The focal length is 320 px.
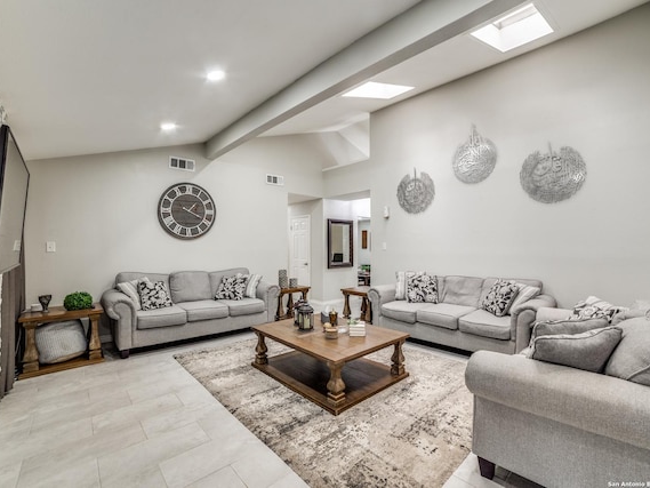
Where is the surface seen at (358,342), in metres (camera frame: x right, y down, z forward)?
(0.29, 0.85, 2.78)

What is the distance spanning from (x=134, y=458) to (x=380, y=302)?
3039mm

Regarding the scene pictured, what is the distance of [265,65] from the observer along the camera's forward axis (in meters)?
2.56

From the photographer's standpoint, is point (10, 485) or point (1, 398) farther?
point (1, 398)

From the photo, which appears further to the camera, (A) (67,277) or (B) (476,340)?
(A) (67,277)

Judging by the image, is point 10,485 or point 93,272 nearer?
point 10,485

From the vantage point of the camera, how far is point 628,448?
48.5 inches

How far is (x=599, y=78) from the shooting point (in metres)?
3.22

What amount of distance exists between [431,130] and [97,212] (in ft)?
15.3

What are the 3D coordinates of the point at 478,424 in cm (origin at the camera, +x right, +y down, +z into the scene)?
(81, 95, 166)

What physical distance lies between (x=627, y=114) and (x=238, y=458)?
447cm

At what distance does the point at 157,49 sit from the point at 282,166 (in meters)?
4.23

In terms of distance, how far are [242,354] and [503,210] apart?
3.56 metres

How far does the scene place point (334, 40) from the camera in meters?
2.32

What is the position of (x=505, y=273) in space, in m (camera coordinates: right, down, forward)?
(2.25, 0.37, 3.91)

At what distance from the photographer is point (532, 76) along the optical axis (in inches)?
145

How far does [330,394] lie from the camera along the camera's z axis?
2442 millimetres

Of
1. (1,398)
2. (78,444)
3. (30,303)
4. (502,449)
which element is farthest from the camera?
(30,303)

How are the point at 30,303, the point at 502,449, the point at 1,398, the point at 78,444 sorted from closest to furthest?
1. the point at 502,449
2. the point at 78,444
3. the point at 1,398
4. the point at 30,303

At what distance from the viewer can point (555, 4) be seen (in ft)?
9.34

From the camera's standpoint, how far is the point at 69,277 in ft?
13.6

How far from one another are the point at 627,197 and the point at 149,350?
5396mm

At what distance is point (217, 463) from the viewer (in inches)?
73.9
